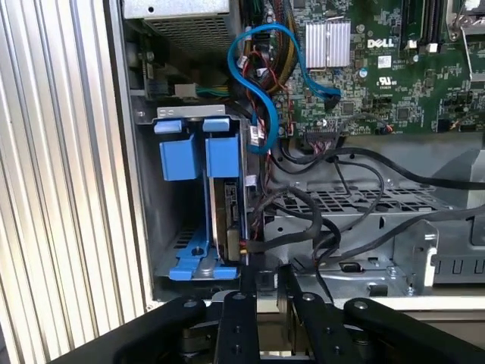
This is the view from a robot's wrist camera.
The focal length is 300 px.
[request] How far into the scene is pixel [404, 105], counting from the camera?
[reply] Approx. 0.316 meters
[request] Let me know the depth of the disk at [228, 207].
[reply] Approx. 0.211 meters
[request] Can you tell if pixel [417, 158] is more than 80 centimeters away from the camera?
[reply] Nope
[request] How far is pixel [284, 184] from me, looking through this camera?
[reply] Approx. 0.347 meters
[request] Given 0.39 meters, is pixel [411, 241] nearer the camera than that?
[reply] Yep
